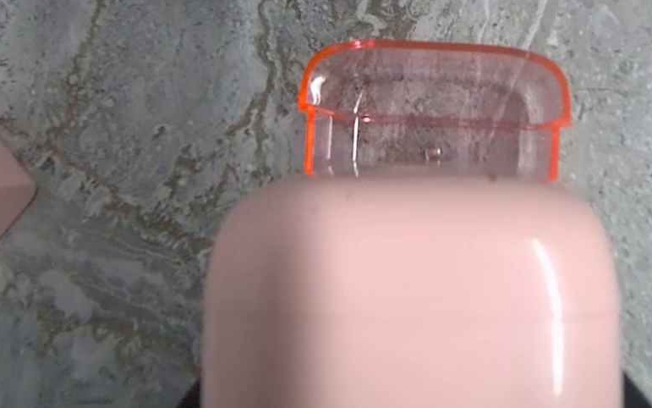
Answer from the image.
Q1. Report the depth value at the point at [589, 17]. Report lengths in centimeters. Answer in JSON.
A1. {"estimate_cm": 12.9}

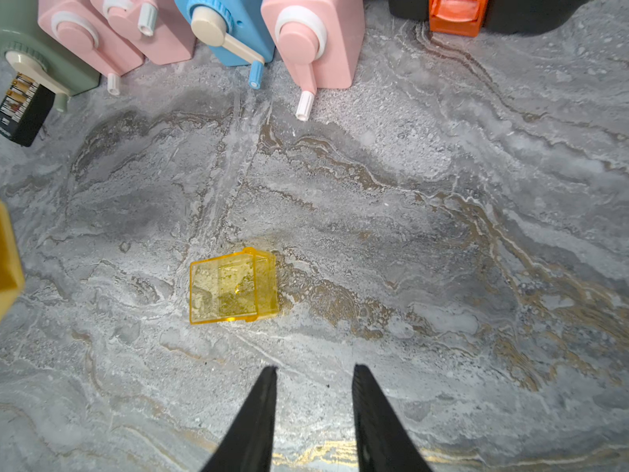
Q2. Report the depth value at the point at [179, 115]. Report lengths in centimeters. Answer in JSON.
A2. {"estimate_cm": 28.2}

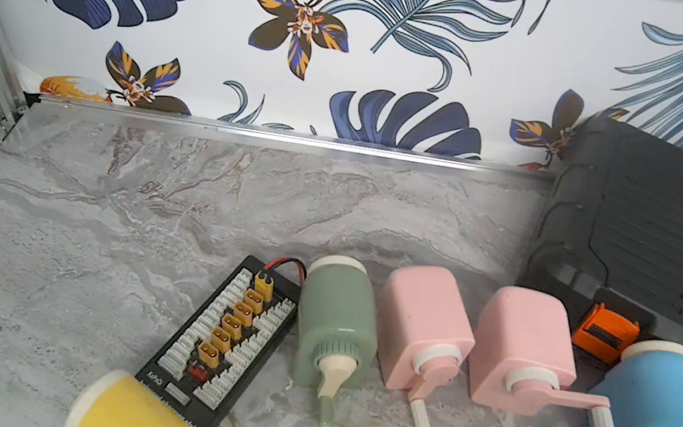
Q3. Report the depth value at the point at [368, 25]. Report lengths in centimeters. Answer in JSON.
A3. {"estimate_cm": 52.1}

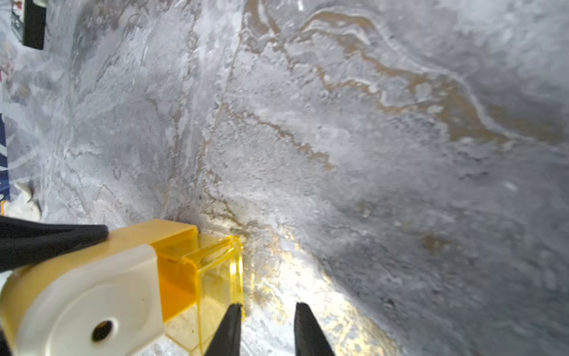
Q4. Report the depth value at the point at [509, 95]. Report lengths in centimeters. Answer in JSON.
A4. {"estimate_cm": 7.8}

